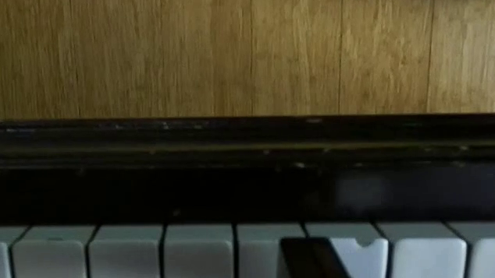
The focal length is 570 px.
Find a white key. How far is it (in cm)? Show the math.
Location: (428, 247)
Opposite edges: (390, 270), (464, 270)
Apparent span = 464 - 390 = 74 px
Physical span: about 2.2 cm
Depth = focal length * physical span / apparent span = 570 * 2.2 / 74 = 16.9 cm
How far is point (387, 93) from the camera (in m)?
0.896
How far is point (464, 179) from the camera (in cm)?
18.9
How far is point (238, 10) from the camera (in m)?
0.870
